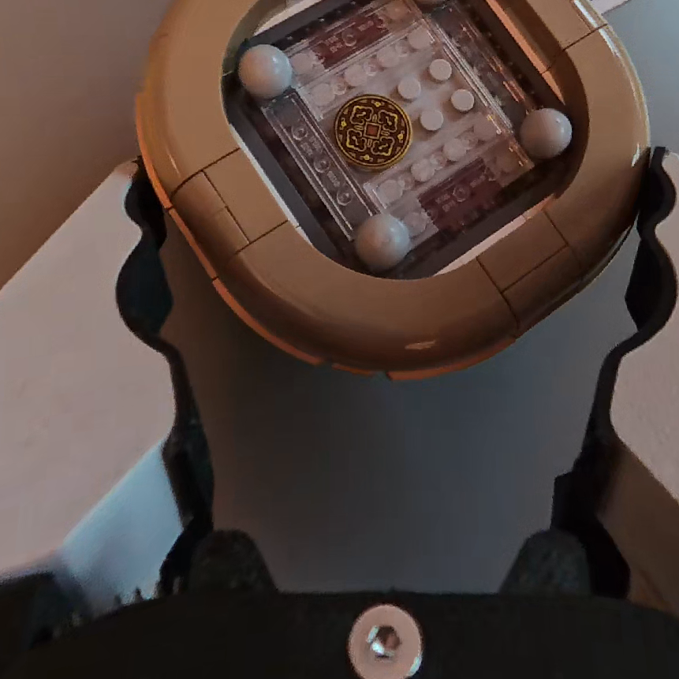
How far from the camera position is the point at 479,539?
16.5 cm

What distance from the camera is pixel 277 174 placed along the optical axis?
0.398 ft

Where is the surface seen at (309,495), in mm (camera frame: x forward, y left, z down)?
(164, 6, 35)

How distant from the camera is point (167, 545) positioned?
8.2 cm

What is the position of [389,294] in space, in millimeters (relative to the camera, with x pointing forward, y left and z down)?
(113, -9, -9)

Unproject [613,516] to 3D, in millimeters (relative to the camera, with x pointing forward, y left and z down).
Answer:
(74, -31, 19)

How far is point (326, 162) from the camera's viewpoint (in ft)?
0.40

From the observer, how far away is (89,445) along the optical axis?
0.08 metres

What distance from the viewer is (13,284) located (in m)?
0.10

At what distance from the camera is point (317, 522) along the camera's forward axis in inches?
6.47

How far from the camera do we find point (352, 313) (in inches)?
4.44

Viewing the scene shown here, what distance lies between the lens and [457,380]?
166 millimetres
